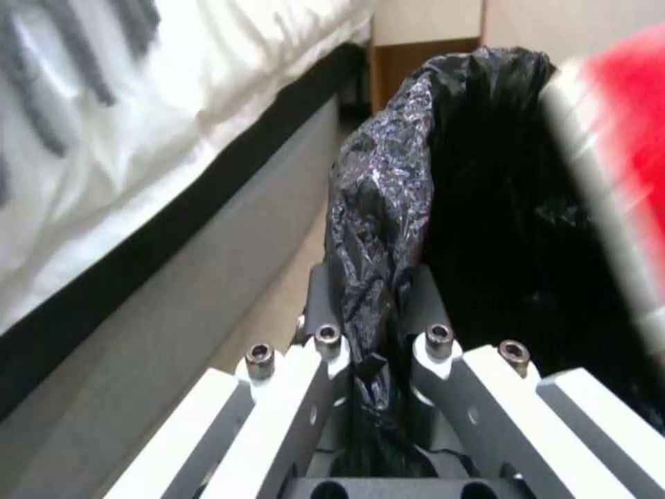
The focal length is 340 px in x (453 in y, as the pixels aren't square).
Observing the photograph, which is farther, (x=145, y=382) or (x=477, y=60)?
(x=145, y=382)

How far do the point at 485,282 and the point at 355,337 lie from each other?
0.14 m

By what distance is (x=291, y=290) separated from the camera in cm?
74.1

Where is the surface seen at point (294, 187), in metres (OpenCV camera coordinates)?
(-0.100, -0.118, 0.831)

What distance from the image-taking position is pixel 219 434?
7.8 centimetres

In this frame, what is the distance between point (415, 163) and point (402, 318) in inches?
1.55

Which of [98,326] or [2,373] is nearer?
[2,373]

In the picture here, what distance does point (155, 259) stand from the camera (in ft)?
1.53

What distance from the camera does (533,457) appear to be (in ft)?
0.21

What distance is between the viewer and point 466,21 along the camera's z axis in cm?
113.2

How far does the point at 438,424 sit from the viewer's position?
0.10m

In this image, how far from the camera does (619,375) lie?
19.2 centimetres

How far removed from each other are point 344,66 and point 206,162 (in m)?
0.86

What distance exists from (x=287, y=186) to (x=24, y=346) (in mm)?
543

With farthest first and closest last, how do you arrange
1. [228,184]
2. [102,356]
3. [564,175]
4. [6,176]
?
1. [228,184]
2. [102,356]
3. [6,176]
4. [564,175]

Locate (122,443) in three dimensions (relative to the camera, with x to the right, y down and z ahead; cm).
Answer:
(-30.2, 20.3, 47.5)

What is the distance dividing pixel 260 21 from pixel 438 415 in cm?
59.7

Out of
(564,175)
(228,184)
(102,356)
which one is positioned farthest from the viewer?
(228,184)

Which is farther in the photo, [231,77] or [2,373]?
[231,77]

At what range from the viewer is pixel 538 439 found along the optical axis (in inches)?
2.54

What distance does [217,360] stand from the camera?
61.3 centimetres

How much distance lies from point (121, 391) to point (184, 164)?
0.831 ft

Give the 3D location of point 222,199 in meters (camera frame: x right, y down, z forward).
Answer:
(-0.199, -0.069, 0.595)
